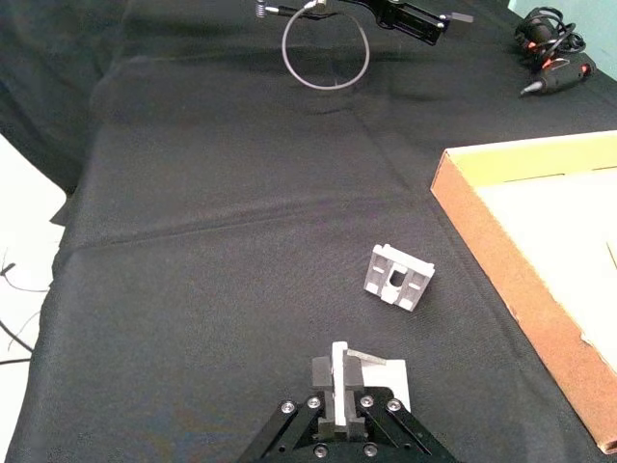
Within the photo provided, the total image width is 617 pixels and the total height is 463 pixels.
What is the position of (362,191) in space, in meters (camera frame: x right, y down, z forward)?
(0.044, -0.033, 0.307)

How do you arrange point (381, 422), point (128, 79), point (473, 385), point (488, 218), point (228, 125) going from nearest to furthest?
point (381, 422) → point (473, 385) → point (488, 218) → point (228, 125) → point (128, 79)

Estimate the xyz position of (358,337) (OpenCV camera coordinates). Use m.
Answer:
(0.030, 0.062, 0.224)

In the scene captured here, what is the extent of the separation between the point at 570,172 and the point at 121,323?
37.4 centimetres

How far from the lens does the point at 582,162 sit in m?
0.328

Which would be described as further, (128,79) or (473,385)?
(128,79)

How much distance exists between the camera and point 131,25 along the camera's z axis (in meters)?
0.482

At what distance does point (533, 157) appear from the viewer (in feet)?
1.010

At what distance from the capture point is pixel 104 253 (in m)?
0.252

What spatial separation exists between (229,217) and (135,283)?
79 millimetres

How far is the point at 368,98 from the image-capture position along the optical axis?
401 mm

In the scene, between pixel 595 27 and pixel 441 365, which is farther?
pixel 595 27

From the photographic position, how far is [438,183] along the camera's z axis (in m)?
0.299

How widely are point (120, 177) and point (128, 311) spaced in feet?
0.405

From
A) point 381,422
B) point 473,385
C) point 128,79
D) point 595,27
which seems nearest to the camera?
point 381,422

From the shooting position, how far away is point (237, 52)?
0.452 m

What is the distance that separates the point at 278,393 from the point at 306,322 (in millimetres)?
44

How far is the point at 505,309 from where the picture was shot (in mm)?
241

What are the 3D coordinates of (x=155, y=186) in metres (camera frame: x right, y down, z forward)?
(-0.119, -0.036, 0.296)

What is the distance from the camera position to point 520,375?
0.214m

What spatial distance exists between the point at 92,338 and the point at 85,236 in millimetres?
80

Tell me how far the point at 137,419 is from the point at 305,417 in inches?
4.24

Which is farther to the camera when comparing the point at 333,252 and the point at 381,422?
the point at 333,252
